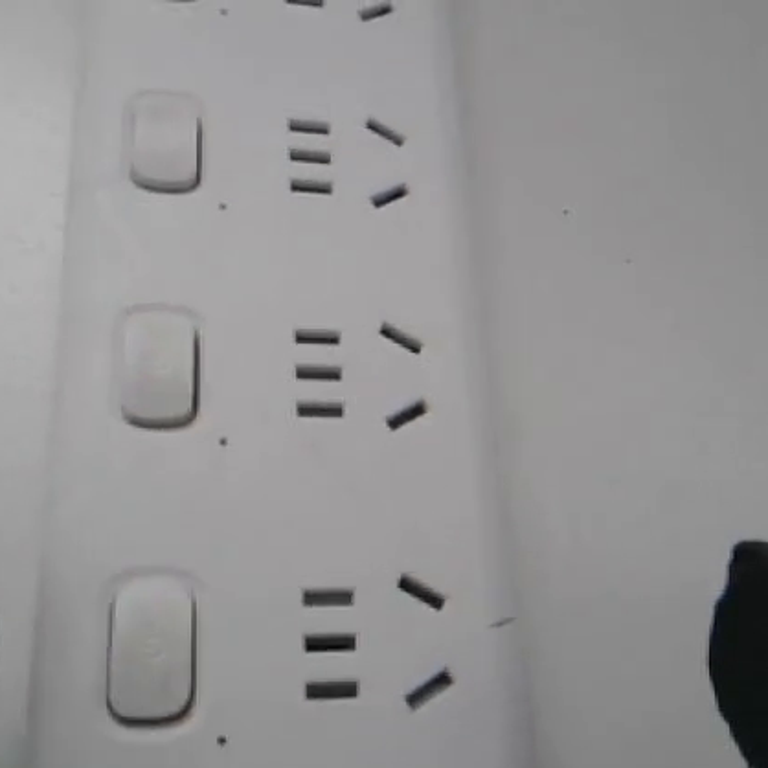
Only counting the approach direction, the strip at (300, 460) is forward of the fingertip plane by 2.6 cm.
